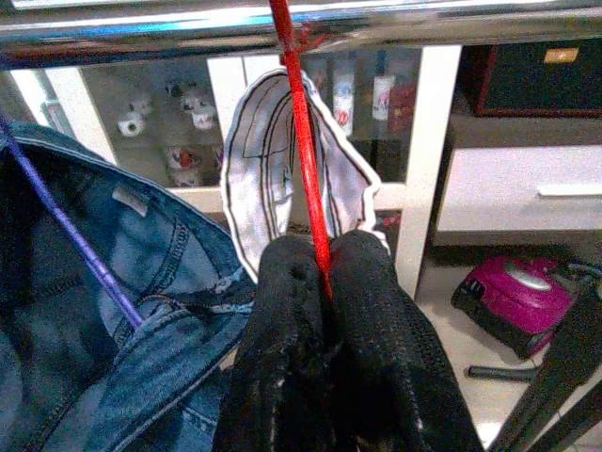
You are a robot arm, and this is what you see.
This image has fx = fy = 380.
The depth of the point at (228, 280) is 28cm.
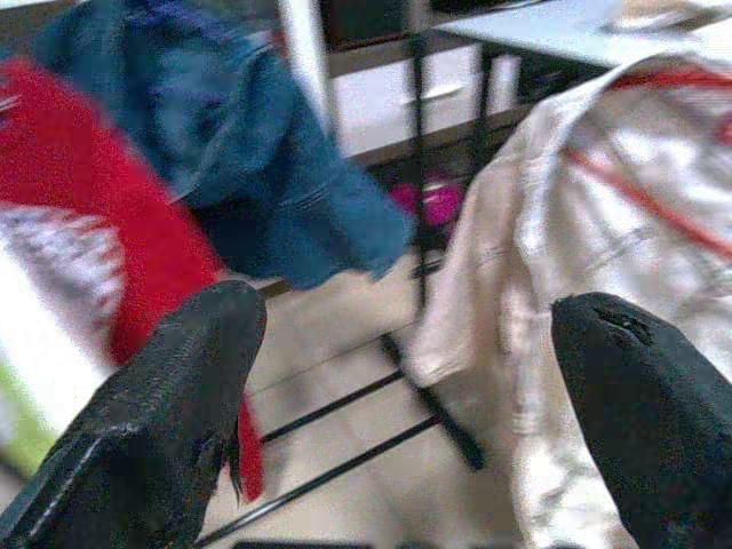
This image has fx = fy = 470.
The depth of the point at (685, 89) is 32cm.
